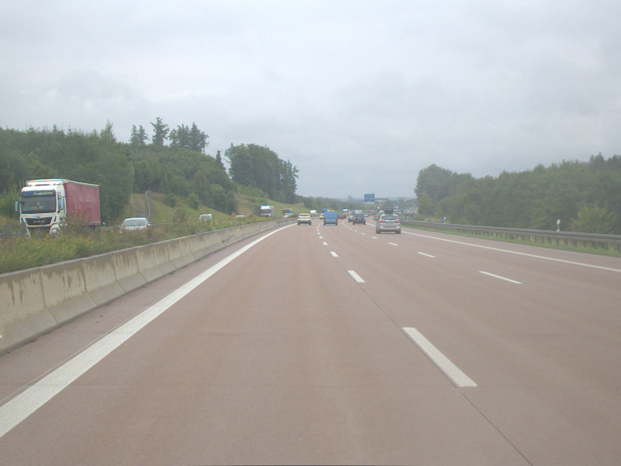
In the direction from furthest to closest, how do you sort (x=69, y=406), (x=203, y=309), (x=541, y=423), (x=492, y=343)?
1. (x=203, y=309)
2. (x=492, y=343)
3. (x=69, y=406)
4. (x=541, y=423)

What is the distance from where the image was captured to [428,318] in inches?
754

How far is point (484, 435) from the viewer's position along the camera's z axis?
9.24m

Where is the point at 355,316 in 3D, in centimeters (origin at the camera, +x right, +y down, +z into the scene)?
(66, 122, 1957)

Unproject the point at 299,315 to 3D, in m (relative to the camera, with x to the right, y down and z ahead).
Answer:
(-0.16, 1.21, 19.52)

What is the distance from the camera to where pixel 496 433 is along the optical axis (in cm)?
929

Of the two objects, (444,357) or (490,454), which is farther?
(444,357)

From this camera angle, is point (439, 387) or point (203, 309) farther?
point (203, 309)

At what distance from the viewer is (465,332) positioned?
54.7 ft

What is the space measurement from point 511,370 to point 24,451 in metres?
5.95

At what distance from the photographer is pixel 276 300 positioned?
75.6 feet

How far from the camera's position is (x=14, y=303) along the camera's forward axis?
14886 millimetres

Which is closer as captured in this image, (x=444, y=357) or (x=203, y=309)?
(x=444, y=357)

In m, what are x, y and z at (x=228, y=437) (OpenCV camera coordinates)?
(-0.56, 1.38, 9.06)

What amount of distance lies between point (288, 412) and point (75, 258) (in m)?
10.6

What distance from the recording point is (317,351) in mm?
14719

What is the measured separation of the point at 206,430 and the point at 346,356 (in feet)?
16.0

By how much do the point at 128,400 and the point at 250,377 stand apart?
1861 mm

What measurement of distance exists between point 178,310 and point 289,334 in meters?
4.01

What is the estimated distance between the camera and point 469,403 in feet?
34.9

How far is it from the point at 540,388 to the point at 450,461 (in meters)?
3.80

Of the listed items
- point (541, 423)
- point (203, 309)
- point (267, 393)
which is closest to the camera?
point (541, 423)

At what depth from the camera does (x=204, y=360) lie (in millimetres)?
13666
